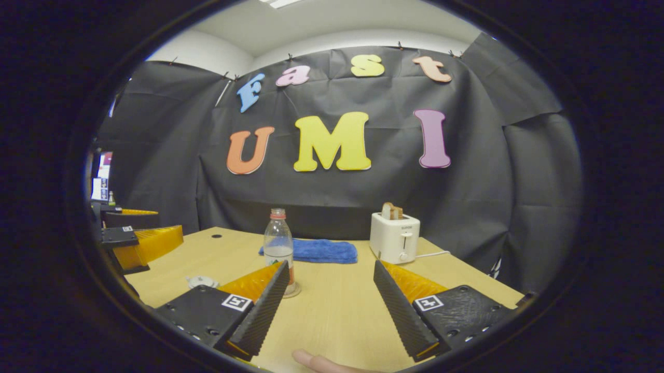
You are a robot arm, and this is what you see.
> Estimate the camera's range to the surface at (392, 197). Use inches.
~25.7 inches.
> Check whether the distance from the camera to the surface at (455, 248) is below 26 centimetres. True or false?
False.
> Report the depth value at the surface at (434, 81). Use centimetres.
~56.3 centimetres.
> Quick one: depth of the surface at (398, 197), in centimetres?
~64.6 centimetres.
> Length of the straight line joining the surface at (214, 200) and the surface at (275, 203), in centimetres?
~55.5 centimetres.
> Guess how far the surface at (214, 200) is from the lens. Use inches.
~36.6 inches.
